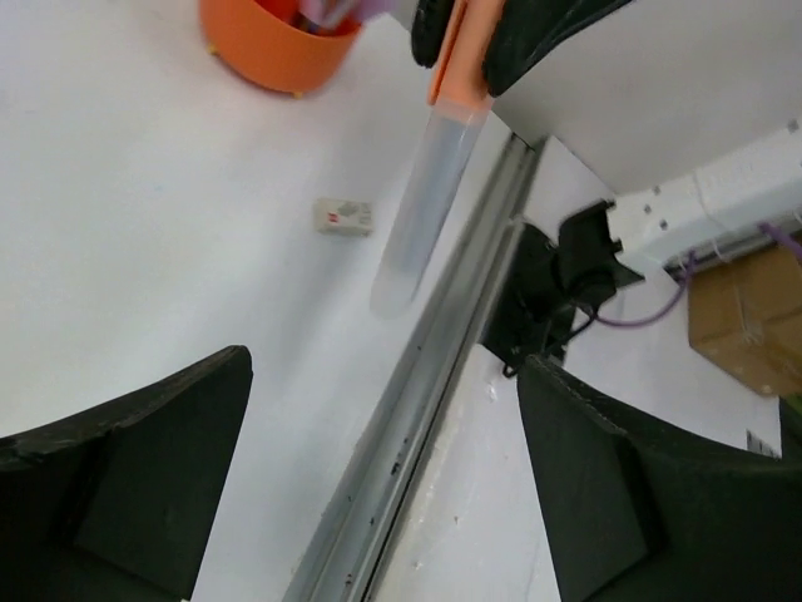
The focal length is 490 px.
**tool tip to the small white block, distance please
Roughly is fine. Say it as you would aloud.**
Thirty-four centimetres

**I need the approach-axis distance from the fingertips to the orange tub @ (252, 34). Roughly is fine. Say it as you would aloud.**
Thirty-six centimetres

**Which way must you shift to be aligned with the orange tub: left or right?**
Left

